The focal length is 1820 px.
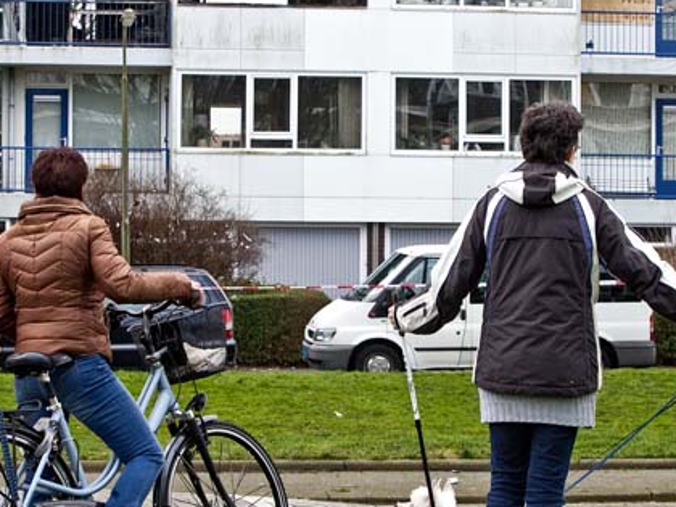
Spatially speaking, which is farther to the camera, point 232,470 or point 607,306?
point 607,306

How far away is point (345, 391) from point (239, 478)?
11.5m

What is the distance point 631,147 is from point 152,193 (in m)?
12.7

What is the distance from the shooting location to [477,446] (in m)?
15.9

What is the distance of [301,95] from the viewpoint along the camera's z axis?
3866 centimetres

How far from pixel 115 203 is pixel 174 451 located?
2561 cm

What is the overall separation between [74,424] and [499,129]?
925 inches

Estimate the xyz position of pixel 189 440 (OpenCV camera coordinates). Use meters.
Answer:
(-0.66, 0.83, 8.13)

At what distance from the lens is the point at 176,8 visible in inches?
1510

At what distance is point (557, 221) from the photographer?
707 centimetres

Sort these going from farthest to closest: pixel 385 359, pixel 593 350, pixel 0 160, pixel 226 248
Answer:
pixel 0 160 → pixel 226 248 → pixel 385 359 → pixel 593 350

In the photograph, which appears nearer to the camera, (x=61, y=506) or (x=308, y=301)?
(x=61, y=506)

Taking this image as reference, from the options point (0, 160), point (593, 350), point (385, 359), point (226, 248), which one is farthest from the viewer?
point (0, 160)

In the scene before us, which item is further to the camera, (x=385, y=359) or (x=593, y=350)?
(x=385, y=359)

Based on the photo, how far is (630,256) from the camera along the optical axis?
23.2ft

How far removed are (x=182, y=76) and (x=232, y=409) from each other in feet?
69.0

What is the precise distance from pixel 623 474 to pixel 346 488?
99.9 inches

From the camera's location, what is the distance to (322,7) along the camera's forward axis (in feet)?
126

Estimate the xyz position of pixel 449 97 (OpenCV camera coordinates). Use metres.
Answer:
(2.40, -3.35, 39.08)

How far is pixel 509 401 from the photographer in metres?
7.05

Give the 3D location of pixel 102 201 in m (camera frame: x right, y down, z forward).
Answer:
(-4.31, -0.94, 33.33)

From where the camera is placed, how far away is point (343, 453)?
1561 centimetres

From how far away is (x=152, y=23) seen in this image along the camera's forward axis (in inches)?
1542
